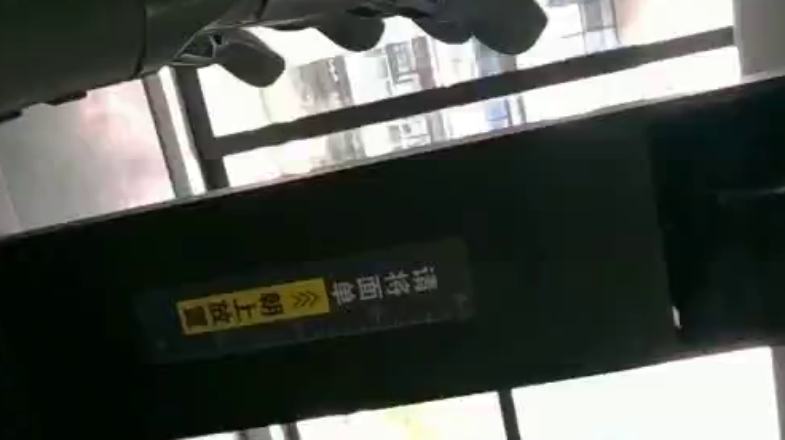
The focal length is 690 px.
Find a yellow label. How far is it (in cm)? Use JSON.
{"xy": [284, 302], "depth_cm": 39.7}
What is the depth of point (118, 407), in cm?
42.5
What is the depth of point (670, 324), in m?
0.369
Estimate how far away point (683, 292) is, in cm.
36.5
